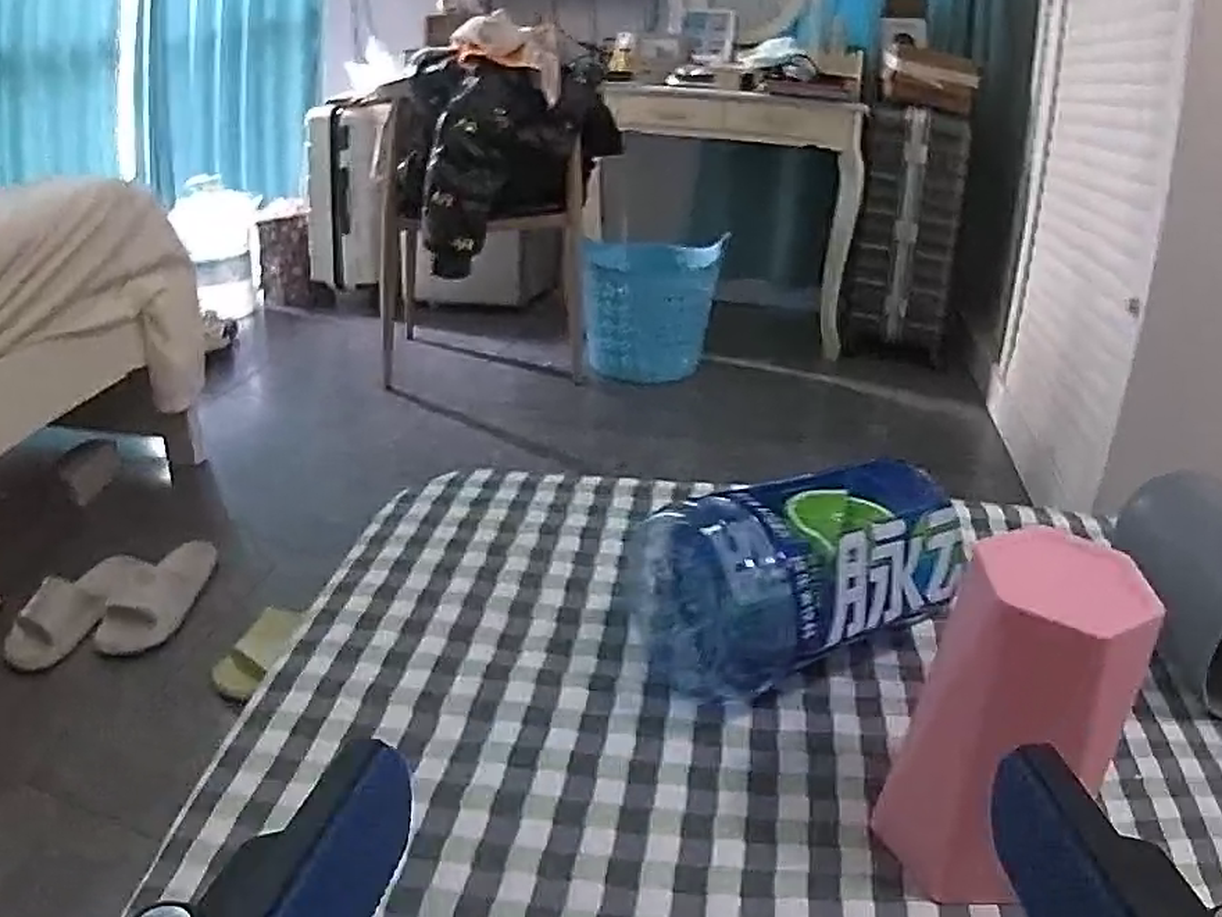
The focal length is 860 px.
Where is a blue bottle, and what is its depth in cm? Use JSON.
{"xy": [742, 584], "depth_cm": 26.5}
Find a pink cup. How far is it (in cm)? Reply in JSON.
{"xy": [1050, 635], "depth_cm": 18.8}
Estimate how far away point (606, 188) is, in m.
2.55
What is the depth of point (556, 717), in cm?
28.0
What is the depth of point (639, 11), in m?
2.33
